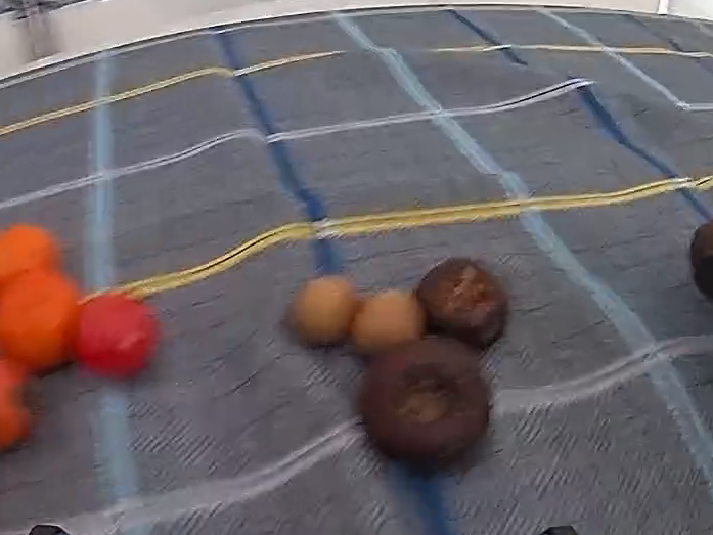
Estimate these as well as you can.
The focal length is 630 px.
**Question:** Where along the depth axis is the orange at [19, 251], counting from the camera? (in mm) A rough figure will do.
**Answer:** around 234 mm

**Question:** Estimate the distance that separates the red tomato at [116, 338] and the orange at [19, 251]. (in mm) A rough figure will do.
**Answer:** around 68 mm

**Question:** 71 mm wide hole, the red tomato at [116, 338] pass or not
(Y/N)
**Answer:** Y

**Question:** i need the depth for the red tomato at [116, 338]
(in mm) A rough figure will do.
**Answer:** around 207 mm

